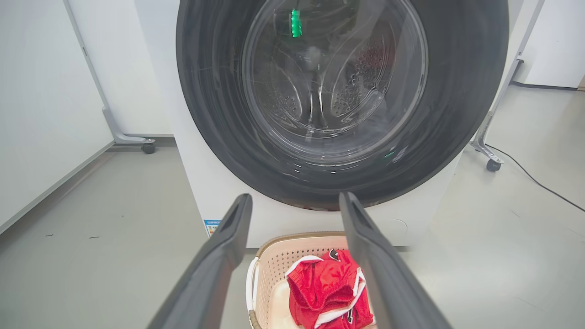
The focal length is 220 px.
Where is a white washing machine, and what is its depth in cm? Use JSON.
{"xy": [327, 92], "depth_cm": 44.2}
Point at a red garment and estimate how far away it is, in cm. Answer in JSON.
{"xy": [327, 300], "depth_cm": 42.1}
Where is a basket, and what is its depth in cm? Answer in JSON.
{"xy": [281, 252], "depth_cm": 51.8}
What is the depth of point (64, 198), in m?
0.808
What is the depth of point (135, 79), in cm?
94.6
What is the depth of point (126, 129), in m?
1.094
